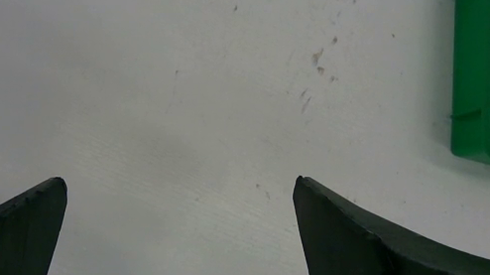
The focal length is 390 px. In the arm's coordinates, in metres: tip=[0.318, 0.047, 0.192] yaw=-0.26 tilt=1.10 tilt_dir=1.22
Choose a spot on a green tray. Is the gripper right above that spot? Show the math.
Green tray: at (483, 133)
Spot straight below the gripper: (156, 201)
Offset right in the picture ≈ 0.283 m
Offset up in the picture ≈ 0.059 m
Picture right, in the arm's axes = (cos(yaw), sin(yaw)) = (cos(-0.26), sin(-0.26)) = (0.966, -0.257)
Picture up, in the arm's axes = (-sin(yaw), cos(yaw)) = (0.257, 0.966)
Move = offset right · picture right + offset up · picture up = 0.283 · (0.966, -0.257) + 0.059 · (0.257, 0.966) = (0.289, -0.016) m
New position = tip + move = (0.318, 0.047) + (0.289, -0.016) = (0.607, 0.031) m
Distance to move = √(0.289² + (-0.016)²) = 0.289 m
Lined up (within 0.02 m)? 0.289 ≥ 0.02, so no
